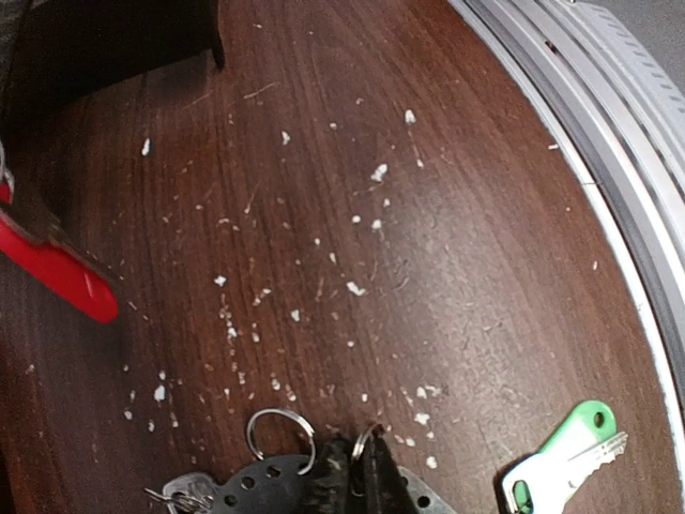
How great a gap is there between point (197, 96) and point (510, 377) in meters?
0.17

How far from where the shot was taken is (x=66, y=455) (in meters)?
0.09

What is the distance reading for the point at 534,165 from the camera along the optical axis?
137 mm

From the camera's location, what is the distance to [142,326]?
11.1 centimetres

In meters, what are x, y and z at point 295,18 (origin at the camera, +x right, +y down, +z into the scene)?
(-0.032, -0.139, 0.167)

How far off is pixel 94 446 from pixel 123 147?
12.6cm

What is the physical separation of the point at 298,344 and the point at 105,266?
0.272 feet

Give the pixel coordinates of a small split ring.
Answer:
[365,438]

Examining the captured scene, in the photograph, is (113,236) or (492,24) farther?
(492,24)

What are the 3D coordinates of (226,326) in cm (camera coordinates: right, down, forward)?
(-4.1, 1.9, 11.2)

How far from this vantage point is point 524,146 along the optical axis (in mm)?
140

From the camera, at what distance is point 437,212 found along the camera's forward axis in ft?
0.42

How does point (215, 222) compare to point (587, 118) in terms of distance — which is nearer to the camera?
point (215, 222)

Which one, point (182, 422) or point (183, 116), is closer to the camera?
point (182, 422)

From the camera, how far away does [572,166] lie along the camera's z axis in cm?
13.8

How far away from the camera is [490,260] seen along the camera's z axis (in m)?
0.12

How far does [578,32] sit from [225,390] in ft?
0.95

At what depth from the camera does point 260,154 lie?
13.4cm
